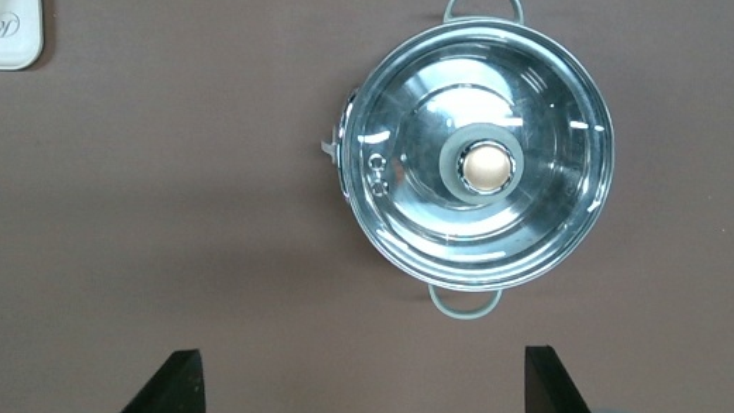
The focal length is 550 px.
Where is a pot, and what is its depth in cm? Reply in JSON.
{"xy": [482, 158], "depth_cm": 42.6}
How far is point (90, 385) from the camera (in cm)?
64.1
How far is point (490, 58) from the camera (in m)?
0.525
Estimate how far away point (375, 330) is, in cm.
63.5
